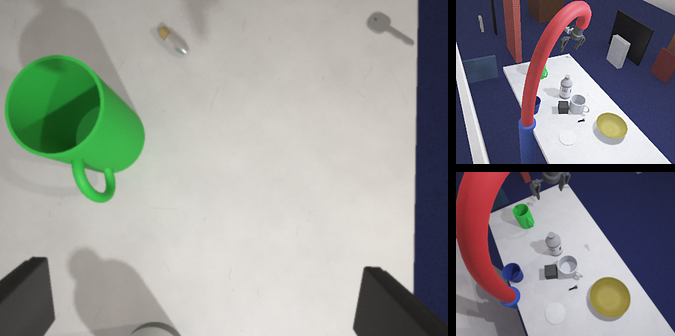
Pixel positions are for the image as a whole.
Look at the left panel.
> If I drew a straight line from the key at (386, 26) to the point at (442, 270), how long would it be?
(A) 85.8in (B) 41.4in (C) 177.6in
B
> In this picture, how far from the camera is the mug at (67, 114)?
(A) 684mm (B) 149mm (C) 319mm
C
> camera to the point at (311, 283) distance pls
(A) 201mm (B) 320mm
B
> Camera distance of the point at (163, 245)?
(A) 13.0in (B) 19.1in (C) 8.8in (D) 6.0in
A
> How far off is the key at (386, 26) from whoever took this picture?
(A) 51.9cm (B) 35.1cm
B
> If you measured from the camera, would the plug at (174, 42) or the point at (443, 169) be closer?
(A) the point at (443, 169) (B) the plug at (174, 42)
B
